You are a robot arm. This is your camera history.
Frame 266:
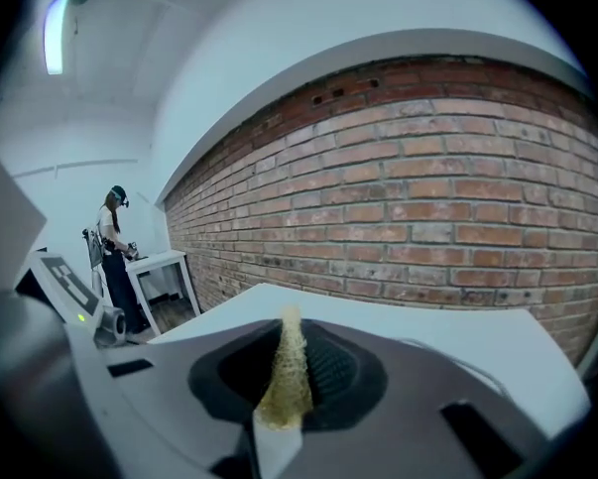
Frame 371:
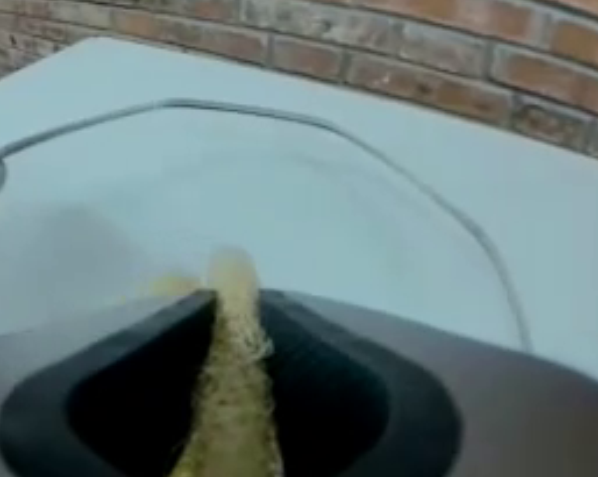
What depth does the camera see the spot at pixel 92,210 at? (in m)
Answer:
0.239 m
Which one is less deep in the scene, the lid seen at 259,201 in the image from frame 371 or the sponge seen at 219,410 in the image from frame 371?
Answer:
The sponge
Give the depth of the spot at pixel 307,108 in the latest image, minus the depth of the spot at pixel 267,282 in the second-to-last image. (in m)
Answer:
-0.321 m
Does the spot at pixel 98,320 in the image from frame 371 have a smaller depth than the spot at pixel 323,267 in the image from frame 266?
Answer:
Yes
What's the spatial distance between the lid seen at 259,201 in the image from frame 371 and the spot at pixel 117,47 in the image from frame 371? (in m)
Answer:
0.366 m
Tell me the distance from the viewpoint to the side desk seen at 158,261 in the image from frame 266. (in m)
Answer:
1.081 m
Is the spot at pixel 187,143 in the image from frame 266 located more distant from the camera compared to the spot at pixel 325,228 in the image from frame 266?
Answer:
Yes
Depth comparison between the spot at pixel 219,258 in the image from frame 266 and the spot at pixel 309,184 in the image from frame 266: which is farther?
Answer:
The spot at pixel 219,258 in the image from frame 266
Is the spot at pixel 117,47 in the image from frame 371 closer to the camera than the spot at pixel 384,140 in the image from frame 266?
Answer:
No
